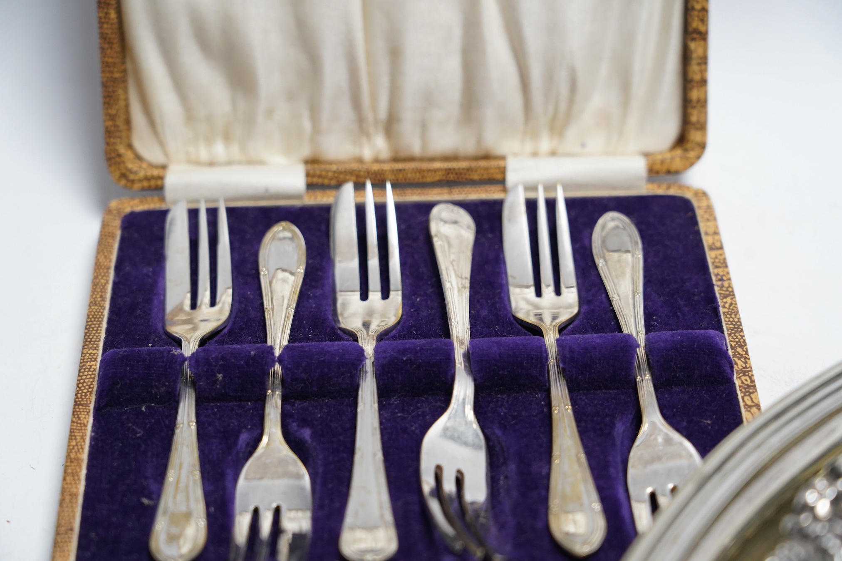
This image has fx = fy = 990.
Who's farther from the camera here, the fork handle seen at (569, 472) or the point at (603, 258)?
That would be the point at (603, 258).
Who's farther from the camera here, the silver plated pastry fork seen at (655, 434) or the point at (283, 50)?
That would be the point at (283, 50).
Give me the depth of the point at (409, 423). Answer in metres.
The depth is 0.328 metres.
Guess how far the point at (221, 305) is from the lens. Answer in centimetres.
Close to 35.4 centimetres.
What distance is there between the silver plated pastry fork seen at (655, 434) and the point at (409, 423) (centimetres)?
That's roughly 8.0 centimetres.
